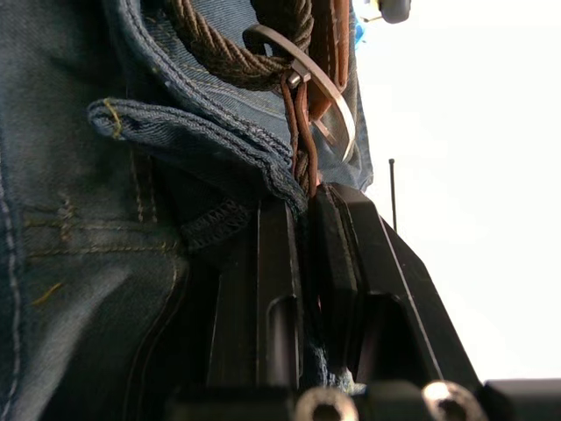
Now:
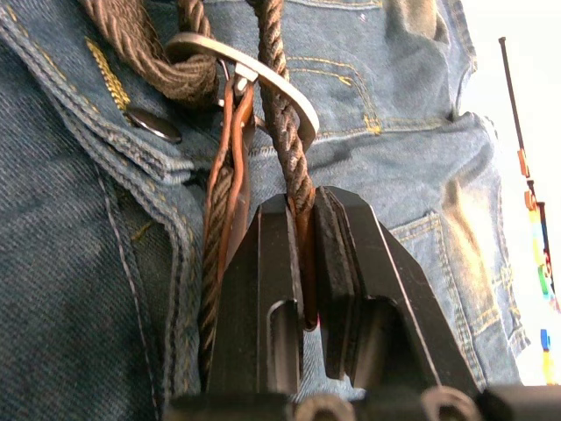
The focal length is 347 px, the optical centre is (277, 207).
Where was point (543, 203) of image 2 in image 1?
hidden
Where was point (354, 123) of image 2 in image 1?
hidden
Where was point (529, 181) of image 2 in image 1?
hidden
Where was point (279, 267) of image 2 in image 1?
on the gripper
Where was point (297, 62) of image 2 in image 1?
hidden
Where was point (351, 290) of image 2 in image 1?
on the gripper
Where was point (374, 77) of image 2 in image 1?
hidden
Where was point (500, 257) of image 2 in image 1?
hidden
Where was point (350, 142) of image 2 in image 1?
hidden
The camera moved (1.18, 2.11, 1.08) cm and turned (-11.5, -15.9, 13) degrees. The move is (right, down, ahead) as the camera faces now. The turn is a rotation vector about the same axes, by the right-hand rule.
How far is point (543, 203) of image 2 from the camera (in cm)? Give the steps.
Match in image 1: hidden, so can't triangulate
Estimated depth ≈ 52.4 cm
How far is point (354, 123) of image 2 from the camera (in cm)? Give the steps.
Match in image 1: hidden, so can't triangulate
Estimated depth ≈ 19.0 cm
